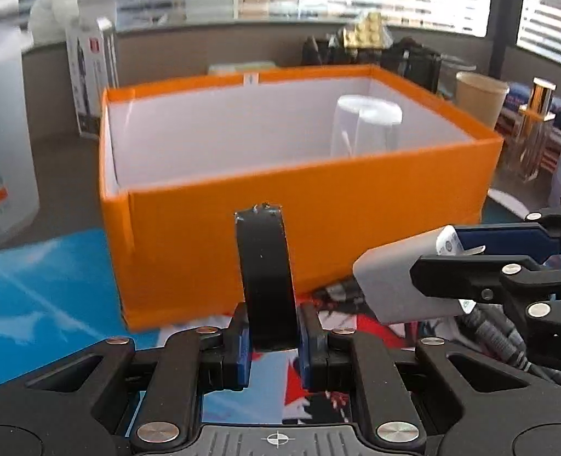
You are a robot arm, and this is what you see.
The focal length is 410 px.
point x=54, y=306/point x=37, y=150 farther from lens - Point x=37, y=150
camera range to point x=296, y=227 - 0.24 m
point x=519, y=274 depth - 0.13 m
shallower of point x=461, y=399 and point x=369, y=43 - Point x=461, y=399
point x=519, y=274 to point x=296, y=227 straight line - 0.14 m
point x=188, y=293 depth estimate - 0.24 m
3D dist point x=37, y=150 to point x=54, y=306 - 0.31 m
